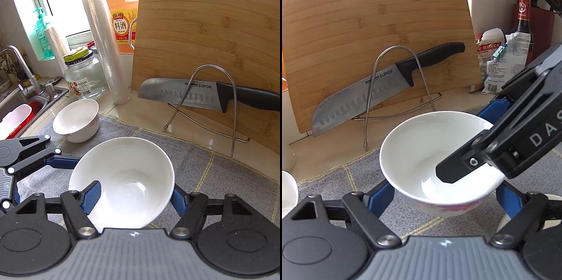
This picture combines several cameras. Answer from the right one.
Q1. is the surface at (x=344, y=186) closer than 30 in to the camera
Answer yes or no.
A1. Yes

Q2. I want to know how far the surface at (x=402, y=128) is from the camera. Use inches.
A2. 7.4 in

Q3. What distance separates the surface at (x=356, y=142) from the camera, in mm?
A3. 338 mm

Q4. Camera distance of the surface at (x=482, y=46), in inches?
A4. 17.2 in

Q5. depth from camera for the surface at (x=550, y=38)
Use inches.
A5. 17.2 in

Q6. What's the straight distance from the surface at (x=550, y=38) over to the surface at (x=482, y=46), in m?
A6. 0.235 m

